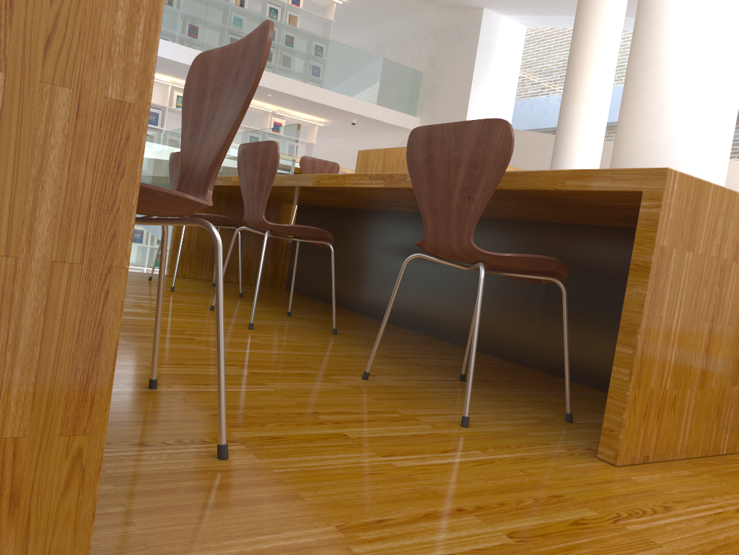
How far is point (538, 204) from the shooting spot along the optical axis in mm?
1865

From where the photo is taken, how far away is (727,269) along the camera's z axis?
1.43 m

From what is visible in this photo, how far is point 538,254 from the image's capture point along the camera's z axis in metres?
2.45

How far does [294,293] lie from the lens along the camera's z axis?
401 centimetres

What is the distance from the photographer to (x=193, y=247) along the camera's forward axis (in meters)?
3.94

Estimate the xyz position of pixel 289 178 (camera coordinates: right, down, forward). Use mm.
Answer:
(-329, -407, 2642)

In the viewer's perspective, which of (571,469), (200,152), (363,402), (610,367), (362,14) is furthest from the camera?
(362,14)

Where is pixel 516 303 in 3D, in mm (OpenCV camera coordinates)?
(577, 104, 2517)

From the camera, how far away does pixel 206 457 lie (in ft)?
3.27

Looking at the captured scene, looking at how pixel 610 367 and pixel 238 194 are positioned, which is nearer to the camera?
pixel 610 367

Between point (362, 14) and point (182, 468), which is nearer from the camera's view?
point (182, 468)

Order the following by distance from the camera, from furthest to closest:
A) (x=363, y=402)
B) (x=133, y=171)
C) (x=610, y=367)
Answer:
(x=610, y=367) → (x=363, y=402) → (x=133, y=171)

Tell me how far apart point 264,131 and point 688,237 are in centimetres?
390

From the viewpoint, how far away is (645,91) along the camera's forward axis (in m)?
2.45

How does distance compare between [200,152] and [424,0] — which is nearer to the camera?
[200,152]

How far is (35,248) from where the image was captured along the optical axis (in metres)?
0.53

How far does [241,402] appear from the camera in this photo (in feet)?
4.41

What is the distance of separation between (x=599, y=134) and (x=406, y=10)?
611 cm

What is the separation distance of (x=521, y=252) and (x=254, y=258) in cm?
214

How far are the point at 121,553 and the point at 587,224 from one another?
6.40 ft

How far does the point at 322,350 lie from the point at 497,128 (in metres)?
0.99

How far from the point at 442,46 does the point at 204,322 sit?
350 inches

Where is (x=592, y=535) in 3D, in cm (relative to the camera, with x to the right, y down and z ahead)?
(32, 37, 93)
